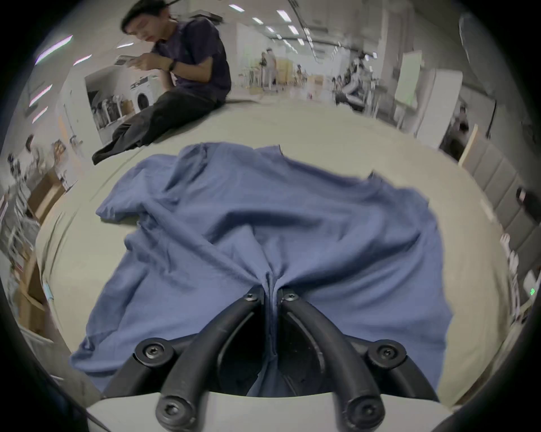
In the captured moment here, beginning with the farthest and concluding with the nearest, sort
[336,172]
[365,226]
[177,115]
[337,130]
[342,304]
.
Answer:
[337,130]
[177,115]
[336,172]
[365,226]
[342,304]

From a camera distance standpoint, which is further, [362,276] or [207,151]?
[207,151]

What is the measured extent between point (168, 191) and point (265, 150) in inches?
6.20

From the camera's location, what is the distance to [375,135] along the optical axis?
45.6 centimetres

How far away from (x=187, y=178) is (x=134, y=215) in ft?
0.305

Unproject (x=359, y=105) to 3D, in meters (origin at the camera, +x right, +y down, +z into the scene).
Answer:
(2.015, -2.530, 2.709)

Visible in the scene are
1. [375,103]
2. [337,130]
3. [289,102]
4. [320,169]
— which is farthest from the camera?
[375,103]

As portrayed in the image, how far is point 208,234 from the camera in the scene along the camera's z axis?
0.151 m

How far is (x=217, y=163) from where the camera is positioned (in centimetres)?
22.8

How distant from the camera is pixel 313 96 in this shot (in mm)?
3605

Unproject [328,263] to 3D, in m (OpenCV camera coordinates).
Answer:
(0.049, 0.040, 0.127)

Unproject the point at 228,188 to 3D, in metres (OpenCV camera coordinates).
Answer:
(-0.053, -0.035, 0.197)

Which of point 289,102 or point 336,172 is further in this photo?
point 289,102

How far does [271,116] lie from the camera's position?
458 mm

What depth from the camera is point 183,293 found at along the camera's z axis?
0.121 metres

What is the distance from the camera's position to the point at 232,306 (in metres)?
0.076

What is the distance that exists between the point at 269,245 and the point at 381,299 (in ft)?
0.413

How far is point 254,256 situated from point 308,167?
151mm

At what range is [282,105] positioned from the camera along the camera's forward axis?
582 mm

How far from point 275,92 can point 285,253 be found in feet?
16.586

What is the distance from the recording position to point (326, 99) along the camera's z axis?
353.8 cm

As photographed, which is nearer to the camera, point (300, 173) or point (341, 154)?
point (300, 173)

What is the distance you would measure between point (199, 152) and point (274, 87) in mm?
6001
